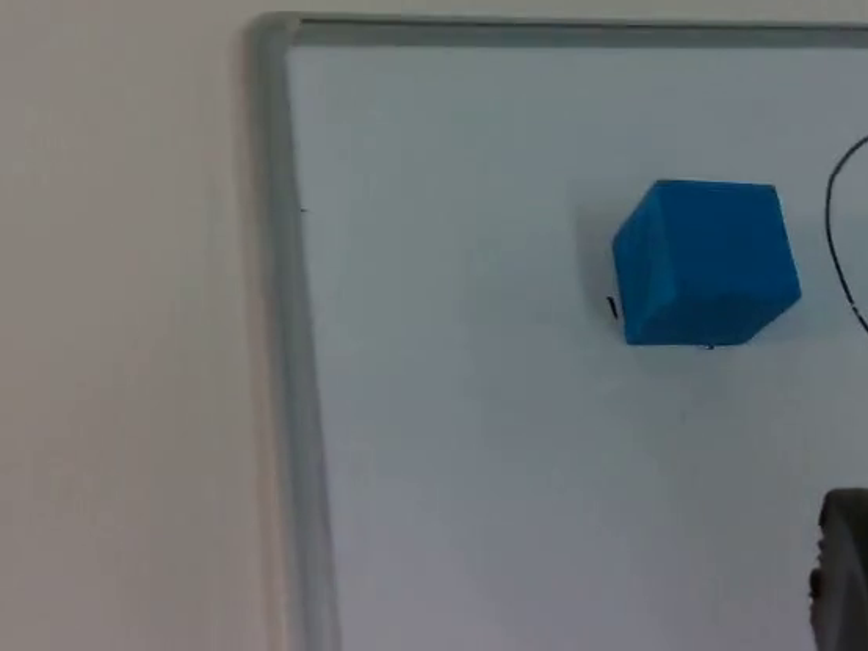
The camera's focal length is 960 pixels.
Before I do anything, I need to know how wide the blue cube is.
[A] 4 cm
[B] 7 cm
[B]

